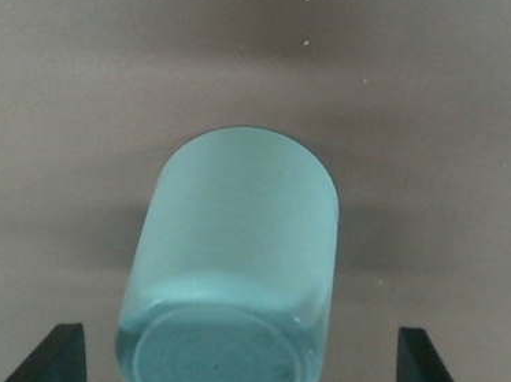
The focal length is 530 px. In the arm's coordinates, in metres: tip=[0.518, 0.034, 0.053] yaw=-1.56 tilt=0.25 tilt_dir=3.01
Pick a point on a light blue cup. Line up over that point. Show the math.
Light blue cup: pixel (225, 312)
Going straight down, the gripper lands at: (246, 340)
Offset right in the image ≈ -0.003 m
Offset up in the image ≈ 0.029 m
Image right, in the arm's axes = (cos(yaw), sin(yaw)) = (cos(-1.56), sin(-1.56)) = (0.011, -1.000)
Image up, in the arm's axes = (-sin(yaw), cos(yaw)) = (1.000, 0.011)
Move = offset right · image right + offset up · image up = -0.003 · (0.011, -1.000) + 0.029 · (1.000, 0.011) = (0.029, 0.003) m
New position = tip + move = (0.518, 0.034) + (0.029, 0.003) = (0.547, 0.037) m
Distance to move = √(0.029² + 0.003²) = 0.029 m
Already lined up (within 0.02 m)? 0.029 ≥ 0.02, so no
